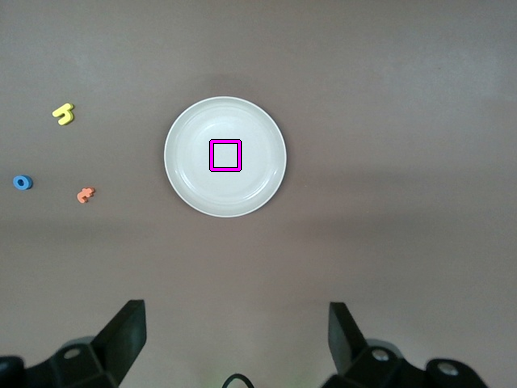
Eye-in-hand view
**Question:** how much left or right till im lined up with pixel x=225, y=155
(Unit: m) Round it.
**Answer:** 0.04 to the left

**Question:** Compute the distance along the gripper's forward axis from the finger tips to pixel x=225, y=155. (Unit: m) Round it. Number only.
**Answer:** 0.38

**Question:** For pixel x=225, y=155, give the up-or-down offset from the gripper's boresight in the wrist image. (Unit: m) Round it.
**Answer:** 0.08 up

